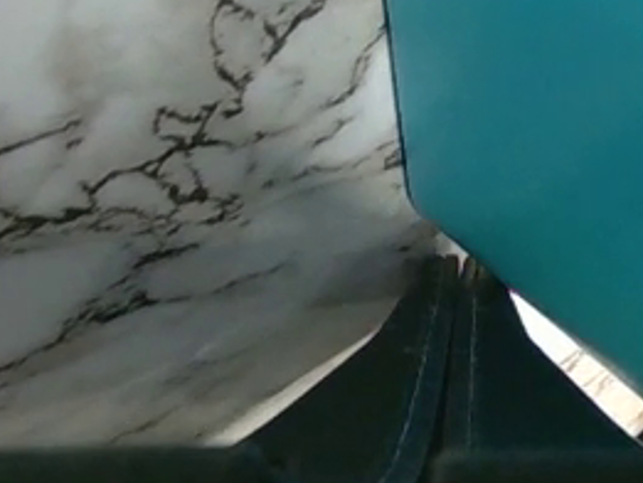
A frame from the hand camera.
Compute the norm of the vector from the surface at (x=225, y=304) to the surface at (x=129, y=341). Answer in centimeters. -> Approx. 1.2 centimeters.
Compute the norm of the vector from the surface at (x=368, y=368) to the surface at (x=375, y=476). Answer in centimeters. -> Approx. 2.8 centimeters.
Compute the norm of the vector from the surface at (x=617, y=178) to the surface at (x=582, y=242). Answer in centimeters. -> Approx. 1.4 centimeters.
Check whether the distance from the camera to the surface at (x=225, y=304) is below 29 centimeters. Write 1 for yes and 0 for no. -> 1
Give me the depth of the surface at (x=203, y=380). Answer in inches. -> Approx. 4.9 inches.
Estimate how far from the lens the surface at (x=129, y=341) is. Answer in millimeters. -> Approx. 110 millimeters.
